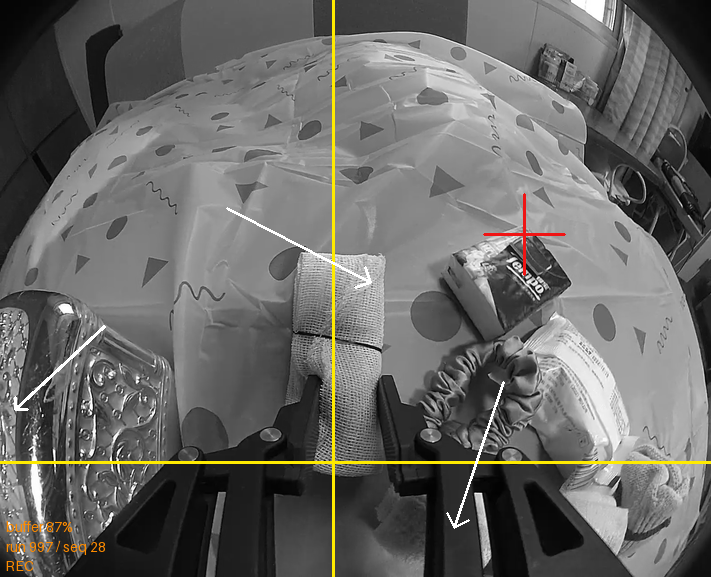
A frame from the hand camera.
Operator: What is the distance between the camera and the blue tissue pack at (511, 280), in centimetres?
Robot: About 13 centimeters
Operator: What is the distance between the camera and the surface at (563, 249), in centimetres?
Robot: About 17 centimeters
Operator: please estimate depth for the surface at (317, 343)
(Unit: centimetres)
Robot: About 12 centimeters
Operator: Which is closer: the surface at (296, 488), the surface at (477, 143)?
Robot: The surface at (296, 488)
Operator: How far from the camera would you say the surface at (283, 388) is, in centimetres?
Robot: About 13 centimeters
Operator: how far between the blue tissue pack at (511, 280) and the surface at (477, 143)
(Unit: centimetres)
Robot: About 13 centimeters
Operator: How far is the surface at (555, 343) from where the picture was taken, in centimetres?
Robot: About 12 centimeters
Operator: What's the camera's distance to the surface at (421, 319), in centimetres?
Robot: About 15 centimeters
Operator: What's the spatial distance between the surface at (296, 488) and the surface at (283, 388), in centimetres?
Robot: About 8 centimeters
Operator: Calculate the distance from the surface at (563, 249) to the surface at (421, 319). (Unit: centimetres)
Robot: About 15 centimeters
